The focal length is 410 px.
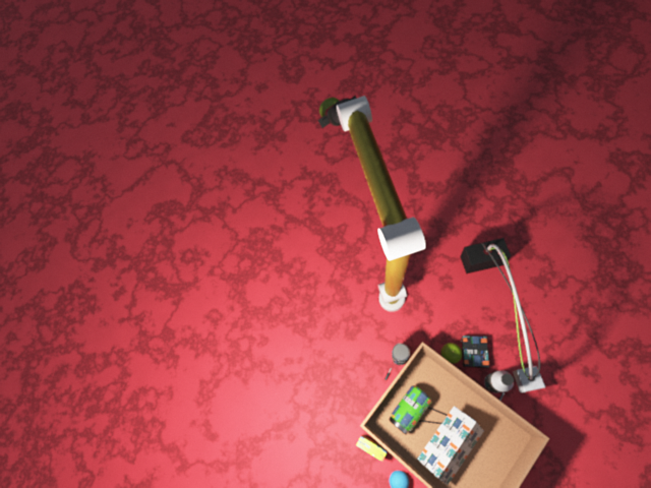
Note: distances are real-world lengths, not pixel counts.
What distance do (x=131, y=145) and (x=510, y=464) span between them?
6.207 feet

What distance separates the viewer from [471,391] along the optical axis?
49.24 inches

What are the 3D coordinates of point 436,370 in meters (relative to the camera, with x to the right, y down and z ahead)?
(0.353, 0.401, 1.288)

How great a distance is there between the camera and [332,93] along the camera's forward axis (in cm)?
178.2

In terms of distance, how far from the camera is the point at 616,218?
139.0 centimetres

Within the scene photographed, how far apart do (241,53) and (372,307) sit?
1.39 meters

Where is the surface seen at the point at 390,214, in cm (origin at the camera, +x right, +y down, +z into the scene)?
(12.6, -5.9, 79.4)

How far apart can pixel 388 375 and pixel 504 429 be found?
36.4 cm

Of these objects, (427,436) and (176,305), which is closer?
(427,436)

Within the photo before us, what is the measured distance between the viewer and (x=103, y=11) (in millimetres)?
2237

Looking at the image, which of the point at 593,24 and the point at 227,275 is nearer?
the point at 227,275

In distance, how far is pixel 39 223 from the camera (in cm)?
174.9

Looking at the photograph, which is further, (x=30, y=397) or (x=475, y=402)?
(x=30, y=397)

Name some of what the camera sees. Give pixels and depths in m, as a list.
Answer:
- jar (410,410): 1.186 m
- box (475,352): 1.268 m

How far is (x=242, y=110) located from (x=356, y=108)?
99.9 centimetres

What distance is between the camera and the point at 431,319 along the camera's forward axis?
1353mm

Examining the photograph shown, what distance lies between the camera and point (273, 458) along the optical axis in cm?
126.6

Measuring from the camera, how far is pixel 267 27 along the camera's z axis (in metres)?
2.00
